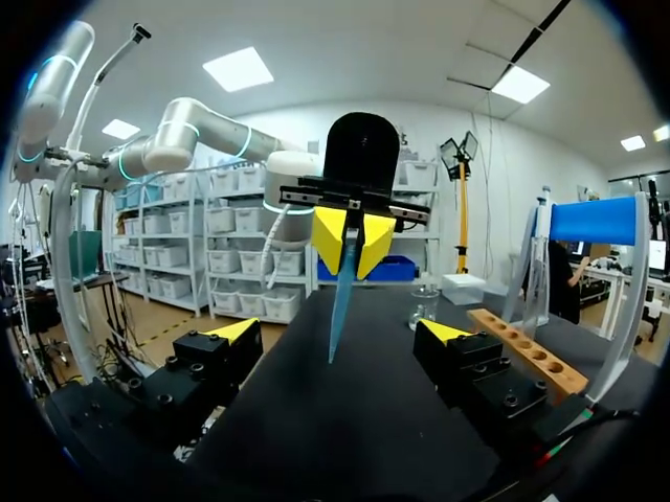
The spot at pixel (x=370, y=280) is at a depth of 1.870 metres.
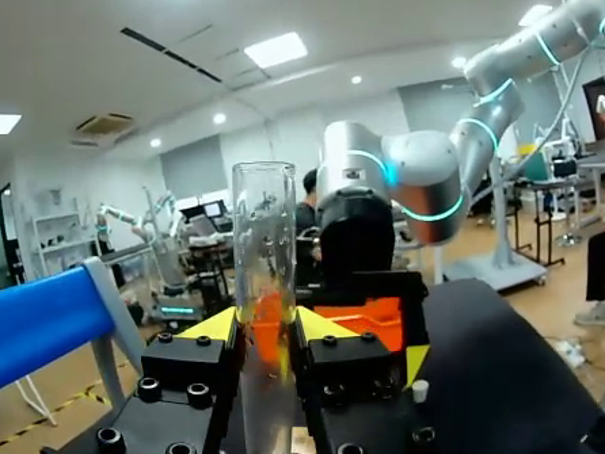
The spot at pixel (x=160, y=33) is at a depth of 1.811 metres.
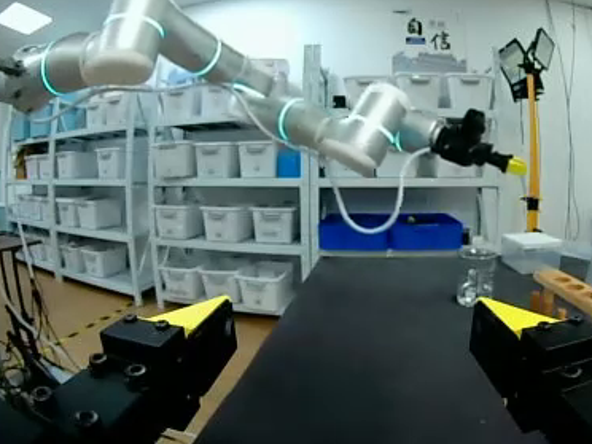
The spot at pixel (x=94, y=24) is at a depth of 2.827 metres.
